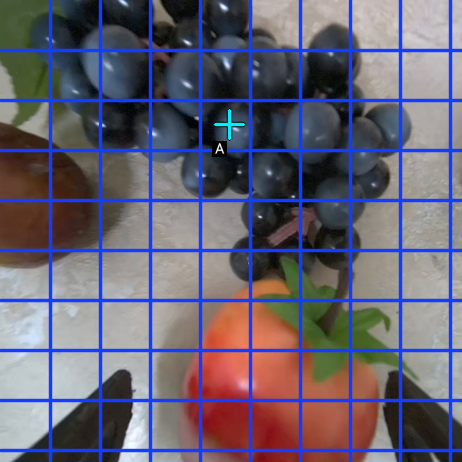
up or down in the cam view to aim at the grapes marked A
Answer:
up
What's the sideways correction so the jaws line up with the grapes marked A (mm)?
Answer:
left by 8 millimeters
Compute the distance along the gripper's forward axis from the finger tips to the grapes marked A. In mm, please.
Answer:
34 millimeters
